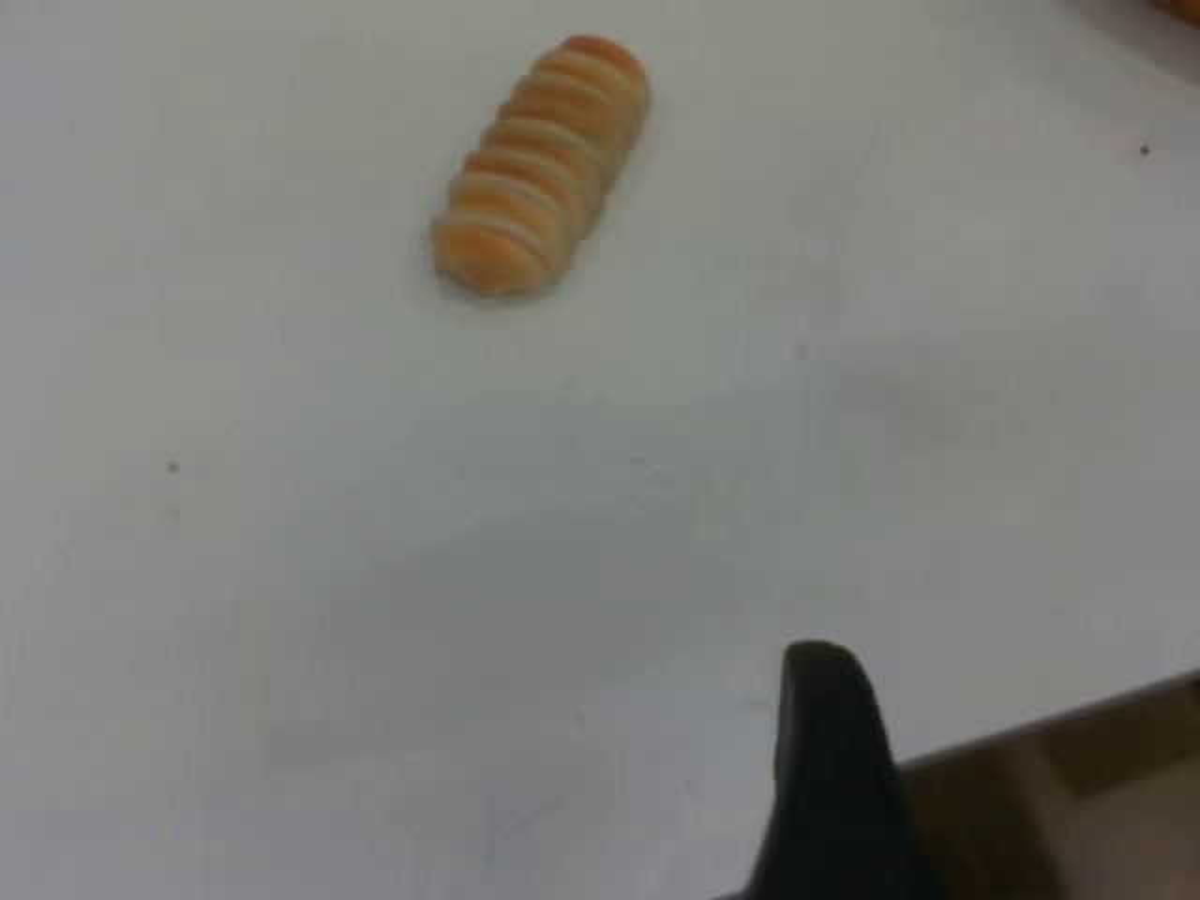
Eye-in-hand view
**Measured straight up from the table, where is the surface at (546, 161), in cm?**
3.8 centimeters

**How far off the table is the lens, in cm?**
42.4 centimeters

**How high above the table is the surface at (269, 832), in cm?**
0.0 centimeters

